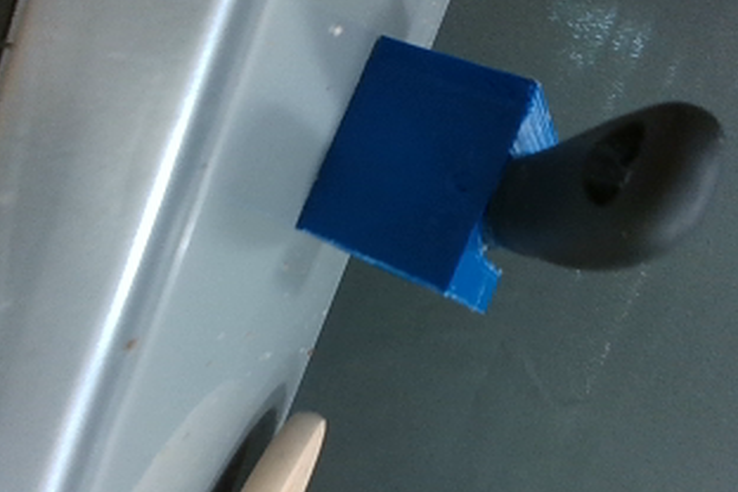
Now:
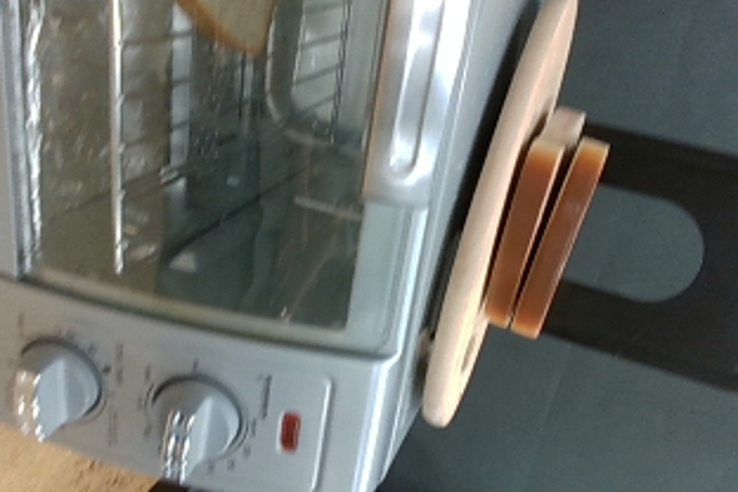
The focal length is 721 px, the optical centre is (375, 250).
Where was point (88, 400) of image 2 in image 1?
out of view
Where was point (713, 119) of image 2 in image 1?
[499, 489]
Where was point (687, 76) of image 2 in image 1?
[475, 434]
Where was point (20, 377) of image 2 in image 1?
out of view
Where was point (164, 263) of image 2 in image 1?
out of view
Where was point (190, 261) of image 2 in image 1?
out of view
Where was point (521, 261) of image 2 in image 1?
out of view
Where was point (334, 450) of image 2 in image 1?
out of view
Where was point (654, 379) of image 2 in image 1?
out of view
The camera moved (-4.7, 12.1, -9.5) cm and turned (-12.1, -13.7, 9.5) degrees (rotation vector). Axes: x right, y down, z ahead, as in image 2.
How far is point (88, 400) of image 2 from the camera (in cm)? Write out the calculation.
Same point in image 1: out of view, so can't triangulate
Estimated depth ~ 30.2 cm
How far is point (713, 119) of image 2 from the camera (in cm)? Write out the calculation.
Same point in image 1: (499, 489)
Lens distortion: small
With the camera's turn undone = (499, 489) rotated by (12.1, 13.7, -9.5) degrees = (705, 302)
Disparity in y = 302 - 119 = 183 px
Pixels from centre = 302 - 250 = 52 px
Depth = (focal length * move down - pixels from centre * move ahead) / disparity = (721 * 12.1 - 52 * (-9.5)) / 183 = (8724.1 - (-494)) / 183 = 9218.1 / 183 = 50.4 cm
